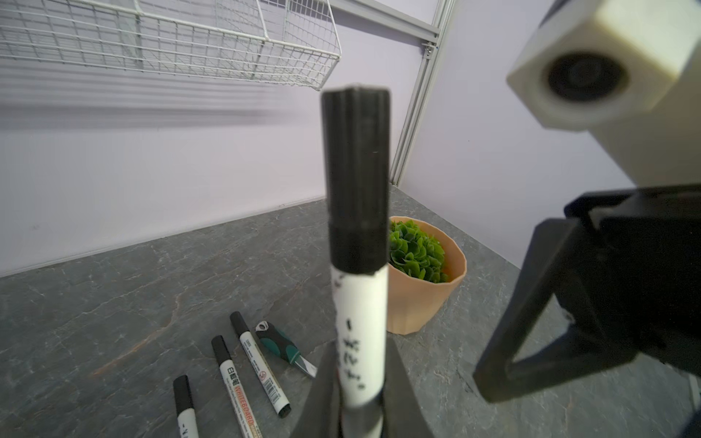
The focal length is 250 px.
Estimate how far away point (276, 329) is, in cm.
32.1
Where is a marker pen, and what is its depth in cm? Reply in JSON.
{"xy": [281, 403], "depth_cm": 26.1}
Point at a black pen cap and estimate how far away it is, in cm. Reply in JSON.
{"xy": [181, 384], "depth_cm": 26.0}
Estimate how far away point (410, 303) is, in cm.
31.4
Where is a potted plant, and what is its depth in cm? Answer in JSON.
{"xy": [427, 257], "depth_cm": 33.5}
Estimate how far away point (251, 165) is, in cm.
50.6
